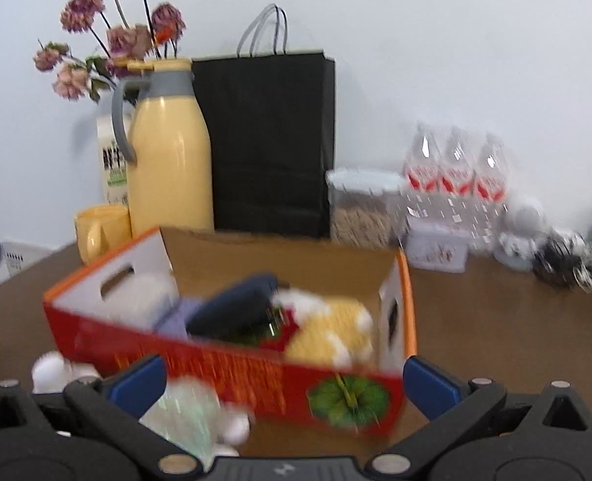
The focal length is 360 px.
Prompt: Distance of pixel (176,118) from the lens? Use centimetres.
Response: 48.9

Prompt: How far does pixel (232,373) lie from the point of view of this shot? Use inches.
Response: 9.6

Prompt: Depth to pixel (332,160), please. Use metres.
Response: 0.632

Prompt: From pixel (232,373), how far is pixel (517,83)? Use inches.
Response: 25.9

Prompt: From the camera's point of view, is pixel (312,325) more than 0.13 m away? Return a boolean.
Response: true

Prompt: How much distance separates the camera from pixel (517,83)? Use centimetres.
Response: 52.9

